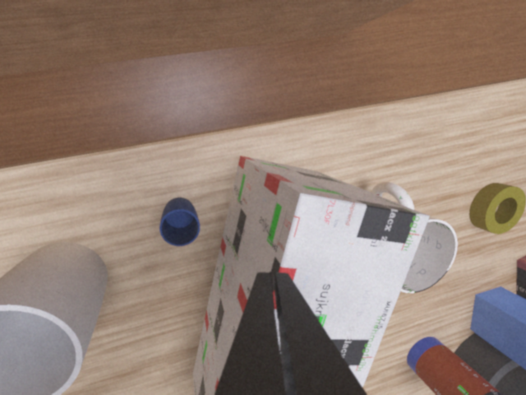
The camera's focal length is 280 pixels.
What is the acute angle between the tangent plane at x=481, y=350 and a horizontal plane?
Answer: 90°.
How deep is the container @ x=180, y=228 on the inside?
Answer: 3.2cm.
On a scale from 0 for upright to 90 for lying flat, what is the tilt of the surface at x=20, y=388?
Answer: 1°.
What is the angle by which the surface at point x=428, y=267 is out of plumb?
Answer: 3°.
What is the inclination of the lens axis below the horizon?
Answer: 66°.
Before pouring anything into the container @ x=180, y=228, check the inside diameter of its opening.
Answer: 2.7cm.
